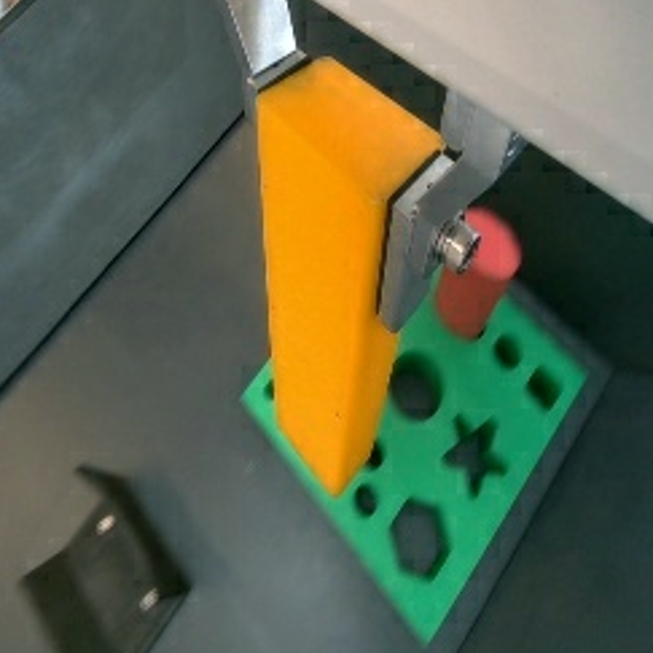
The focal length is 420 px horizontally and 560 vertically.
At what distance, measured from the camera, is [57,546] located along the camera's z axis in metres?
0.43

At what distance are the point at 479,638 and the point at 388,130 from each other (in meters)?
0.37

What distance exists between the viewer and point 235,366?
1.539 feet

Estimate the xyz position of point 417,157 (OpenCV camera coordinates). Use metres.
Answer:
(0.026, -0.037, 0.121)

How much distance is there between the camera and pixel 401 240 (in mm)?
114

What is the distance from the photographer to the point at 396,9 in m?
0.08

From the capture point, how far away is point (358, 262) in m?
0.13

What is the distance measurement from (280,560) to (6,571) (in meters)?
0.29

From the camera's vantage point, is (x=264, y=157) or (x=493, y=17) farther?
(x=264, y=157)

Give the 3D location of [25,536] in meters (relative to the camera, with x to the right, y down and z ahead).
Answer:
(-0.319, 0.167, 0.437)

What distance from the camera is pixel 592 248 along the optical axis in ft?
1.29

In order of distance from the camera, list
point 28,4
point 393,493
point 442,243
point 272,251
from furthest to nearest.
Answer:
point 28,4, point 393,493, point 272,251, point 442,243

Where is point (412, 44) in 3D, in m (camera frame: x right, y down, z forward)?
(0.017, -0.041, 0.080)

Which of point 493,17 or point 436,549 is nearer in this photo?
point 493,17

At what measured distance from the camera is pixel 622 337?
411 millimetres

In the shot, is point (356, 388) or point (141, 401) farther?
point (141, 401)

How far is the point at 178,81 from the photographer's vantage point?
520 millimetres

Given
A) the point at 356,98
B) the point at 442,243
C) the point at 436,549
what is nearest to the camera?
the point at 442,243

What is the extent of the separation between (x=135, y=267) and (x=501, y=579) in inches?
18.75

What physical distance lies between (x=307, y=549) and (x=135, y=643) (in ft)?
0.58

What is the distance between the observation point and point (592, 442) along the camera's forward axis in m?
0.41

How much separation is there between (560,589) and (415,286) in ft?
1.08

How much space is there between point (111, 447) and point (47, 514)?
82 mm
